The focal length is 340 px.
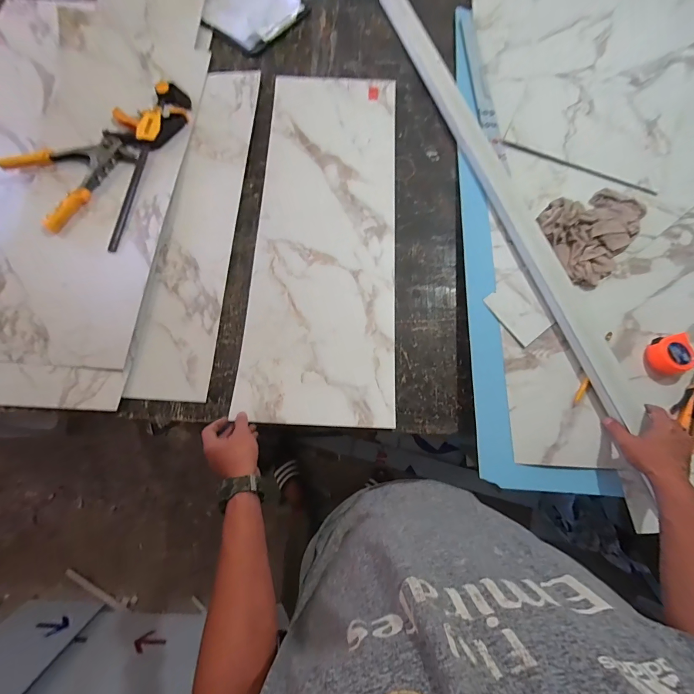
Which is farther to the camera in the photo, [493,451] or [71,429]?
[71,429]

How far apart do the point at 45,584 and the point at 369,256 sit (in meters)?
1.770

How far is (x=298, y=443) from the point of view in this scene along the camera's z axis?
1414mm

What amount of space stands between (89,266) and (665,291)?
1.195 m

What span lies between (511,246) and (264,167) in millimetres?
591

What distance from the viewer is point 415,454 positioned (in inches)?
53.76

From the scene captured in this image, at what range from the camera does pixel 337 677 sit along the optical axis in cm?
23.2

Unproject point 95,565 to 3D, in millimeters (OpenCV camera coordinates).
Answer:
(-988, 857, 1328)

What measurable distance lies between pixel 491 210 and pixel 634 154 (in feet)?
1.408

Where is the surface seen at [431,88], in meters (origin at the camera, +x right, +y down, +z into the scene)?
(0.215, -0.660, 0.865)

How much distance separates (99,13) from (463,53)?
97.5 centimetres

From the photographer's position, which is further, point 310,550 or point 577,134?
point 577,134

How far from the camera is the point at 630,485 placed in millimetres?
586

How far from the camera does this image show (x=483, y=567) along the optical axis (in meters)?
0.321

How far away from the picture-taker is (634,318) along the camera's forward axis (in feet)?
2.212

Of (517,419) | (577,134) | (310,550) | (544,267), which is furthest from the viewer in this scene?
(577,134)

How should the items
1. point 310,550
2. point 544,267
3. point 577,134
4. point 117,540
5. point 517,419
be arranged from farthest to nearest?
point 117,540 → point 577,134 → point 544,267 → point 517,419 → point 310,550

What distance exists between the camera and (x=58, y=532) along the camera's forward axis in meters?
1.385

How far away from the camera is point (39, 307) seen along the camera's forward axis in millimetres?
694

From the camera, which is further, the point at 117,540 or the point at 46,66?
the point at 117,540

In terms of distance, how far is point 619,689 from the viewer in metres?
0.193

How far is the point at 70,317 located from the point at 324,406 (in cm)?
54.1

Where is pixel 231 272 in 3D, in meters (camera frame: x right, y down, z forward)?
(-0.246, -0.159, 0.720)
